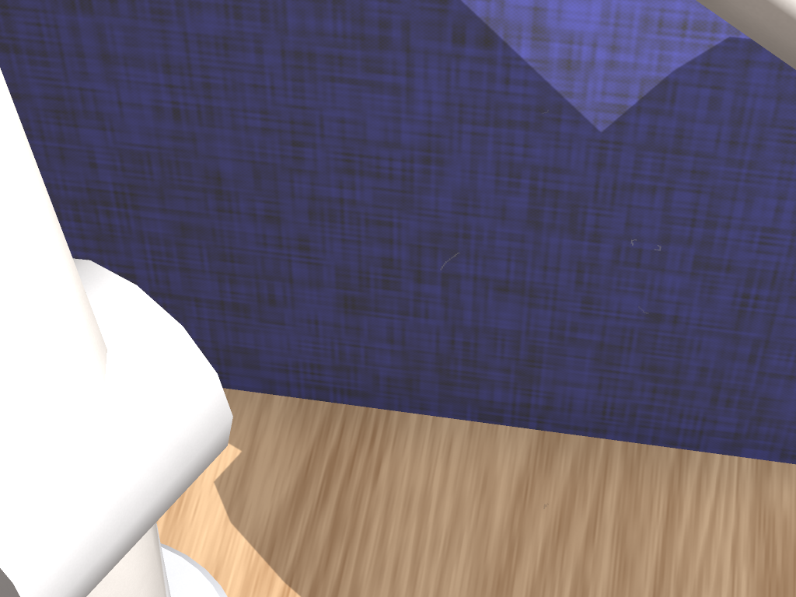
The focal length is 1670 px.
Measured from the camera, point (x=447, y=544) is 0.837 m away.
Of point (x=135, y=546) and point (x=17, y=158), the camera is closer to point (x=17, y=158).
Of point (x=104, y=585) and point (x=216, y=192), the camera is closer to point (x=104, y=585).
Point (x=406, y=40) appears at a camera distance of 0.704 m.
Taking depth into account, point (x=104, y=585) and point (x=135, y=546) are 0.019 m apart.
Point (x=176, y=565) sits 0.788 m from the camera.
